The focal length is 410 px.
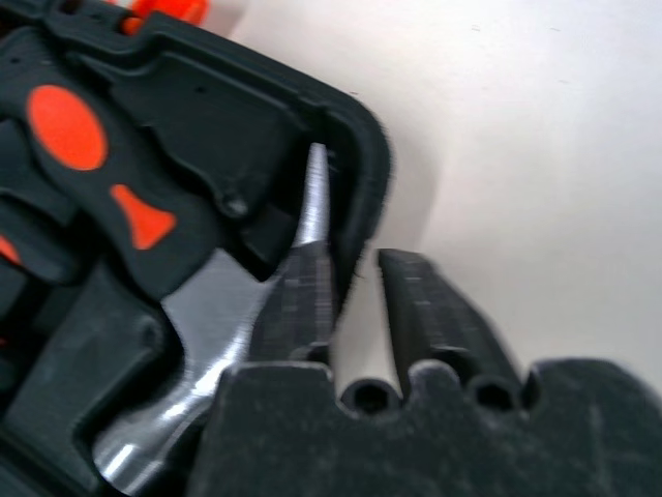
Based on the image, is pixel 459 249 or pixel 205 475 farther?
pixel 459 249

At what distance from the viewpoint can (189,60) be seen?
13.2 cm

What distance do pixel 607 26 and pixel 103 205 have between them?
0.17 meters

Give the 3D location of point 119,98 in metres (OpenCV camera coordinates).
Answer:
(-0.067, -0.048, 0.132)

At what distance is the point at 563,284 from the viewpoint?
116mm

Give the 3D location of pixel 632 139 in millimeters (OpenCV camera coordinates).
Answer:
(94, -32, 124)

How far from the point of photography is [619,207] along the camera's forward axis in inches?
4.71

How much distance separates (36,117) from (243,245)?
0.08 metres

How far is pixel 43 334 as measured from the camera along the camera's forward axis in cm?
12.9

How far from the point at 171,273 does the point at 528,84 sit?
126mm

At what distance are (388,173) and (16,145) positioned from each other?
0.12 meters

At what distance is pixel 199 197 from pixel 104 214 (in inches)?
1.13

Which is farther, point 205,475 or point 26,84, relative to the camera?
point 26,84

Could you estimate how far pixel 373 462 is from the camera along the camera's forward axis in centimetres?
5.0

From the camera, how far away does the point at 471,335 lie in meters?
0.07

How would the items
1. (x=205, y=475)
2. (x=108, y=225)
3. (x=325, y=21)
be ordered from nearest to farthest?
1. (x=205, y=475)
2. (x=108, y=225)
3. (x=325, y=21)

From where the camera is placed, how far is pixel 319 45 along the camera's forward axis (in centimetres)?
14.3

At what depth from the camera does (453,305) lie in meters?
0.08

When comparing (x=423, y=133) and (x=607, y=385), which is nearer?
(x=607, y=385)

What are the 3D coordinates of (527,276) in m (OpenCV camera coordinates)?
(0.058, 0.009, 0.118)

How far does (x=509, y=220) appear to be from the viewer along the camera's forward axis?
123mm

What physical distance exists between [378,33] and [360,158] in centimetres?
5.6

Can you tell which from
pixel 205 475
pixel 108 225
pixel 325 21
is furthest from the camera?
pixel 325 21
